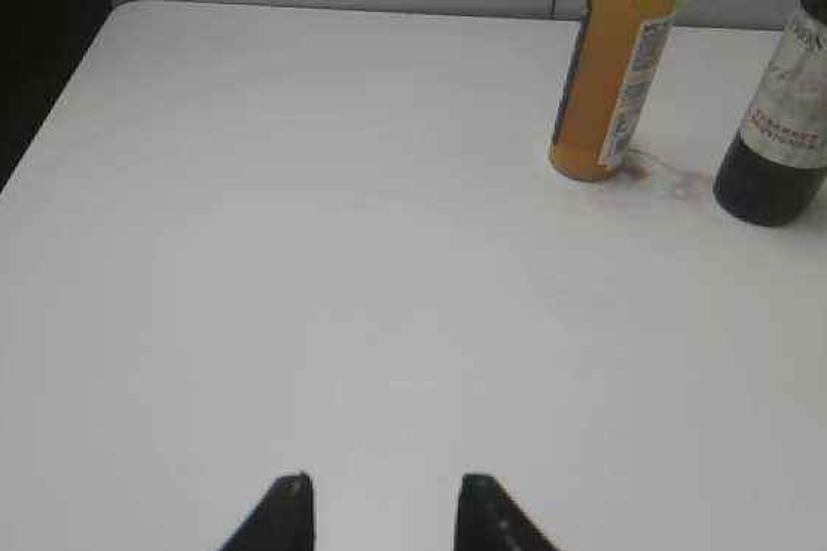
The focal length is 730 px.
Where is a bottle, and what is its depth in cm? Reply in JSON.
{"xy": [622, 37], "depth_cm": 42.4}
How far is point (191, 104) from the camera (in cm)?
57.7
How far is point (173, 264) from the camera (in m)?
0.468
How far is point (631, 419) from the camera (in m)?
0.392
